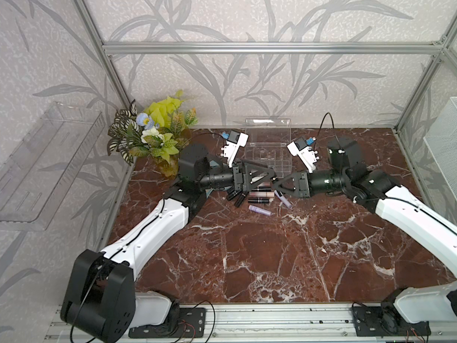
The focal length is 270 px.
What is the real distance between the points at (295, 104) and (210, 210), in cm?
57.1
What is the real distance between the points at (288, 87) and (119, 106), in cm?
69.6
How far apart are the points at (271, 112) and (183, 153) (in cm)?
67.4
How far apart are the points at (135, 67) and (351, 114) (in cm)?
91.8
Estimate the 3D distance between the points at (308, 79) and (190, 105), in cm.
51.3
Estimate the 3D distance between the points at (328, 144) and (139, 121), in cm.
60.7
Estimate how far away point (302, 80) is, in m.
1.098
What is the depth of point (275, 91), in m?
1.138
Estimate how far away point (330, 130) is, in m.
1.239
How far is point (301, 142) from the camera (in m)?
0.674
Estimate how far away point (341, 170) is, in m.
0.593
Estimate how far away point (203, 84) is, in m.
1.108
